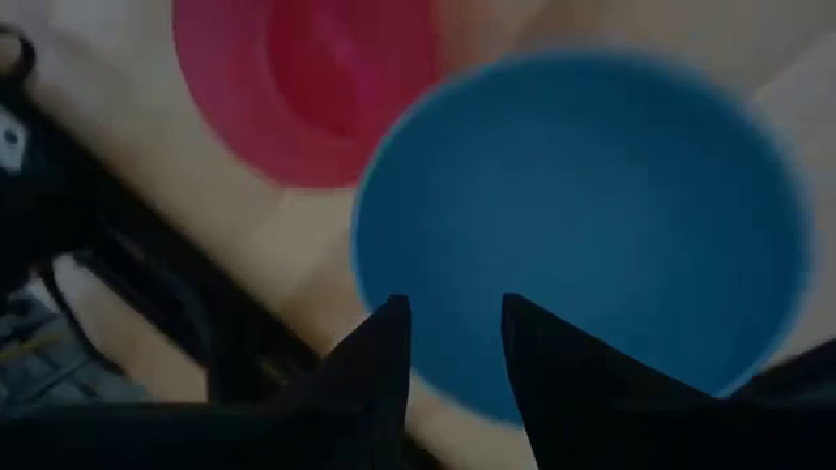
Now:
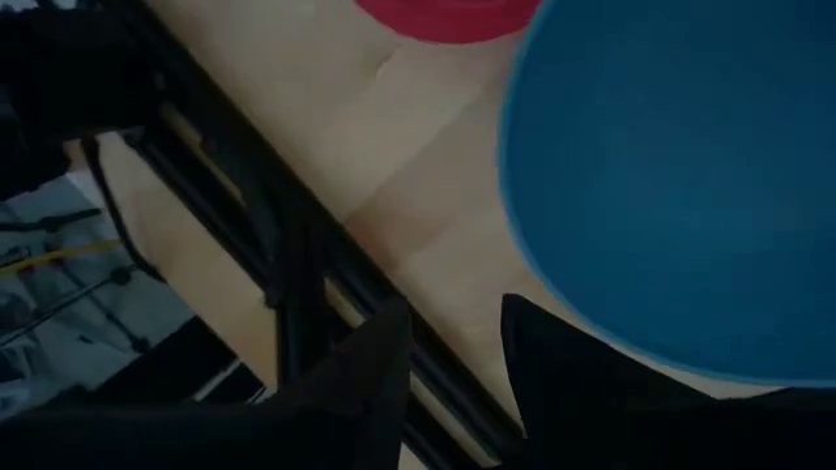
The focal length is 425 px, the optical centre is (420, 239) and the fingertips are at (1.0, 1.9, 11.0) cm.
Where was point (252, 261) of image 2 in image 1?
[199, 351]
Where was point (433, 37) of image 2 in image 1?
[303, 181]
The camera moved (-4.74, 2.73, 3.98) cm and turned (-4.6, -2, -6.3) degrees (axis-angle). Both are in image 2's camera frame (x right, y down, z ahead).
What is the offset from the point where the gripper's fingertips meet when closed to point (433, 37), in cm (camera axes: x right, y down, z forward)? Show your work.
Match in image 1: (303, 181)
Lens distortion: small
With the camera's turn undone = (303, 181) rotated by (4.6, 2, 6.3) degrees = (326, 135)
Parallax in x = 326 − 433 = -107 px
Pixels from centre = 326 − 420 = -94 px
Depth = (focal length × move right − pixels from centre × move ahead) / parallax = (425 × (-4.74) − (-94) × 3.98) / (-107) = (-2014.5 − (-374.12)) / (-107) = -1640.38 / (-107) = 15.3 cm
Right of the camera = (x − centre x) × depth / focal length = (433 − 420) × 15.3 / 425 = 0.5 cm
Down from the camera = (y − centre y) × depth / focal length = (37 − 239) × 15.3 / 425 = -7.3 cm
Offset = (right, down, depth) − fingertips = (0.5, -7.3, 15.3) − (1.0, 1.9, 11.0) = (-0.5, -9.2, 4.3) cm
Would the fingertips close on that exact spot? no
